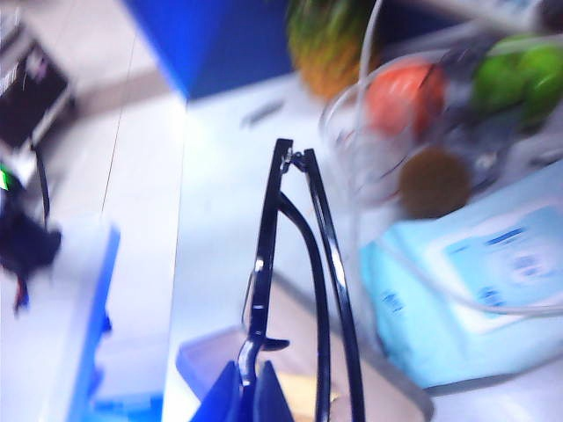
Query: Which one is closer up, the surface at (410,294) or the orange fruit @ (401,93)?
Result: The surface at (410,294)
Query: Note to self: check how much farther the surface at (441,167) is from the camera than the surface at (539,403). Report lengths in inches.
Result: 2.1 in
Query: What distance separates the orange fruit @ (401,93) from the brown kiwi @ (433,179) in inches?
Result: 3.6 in
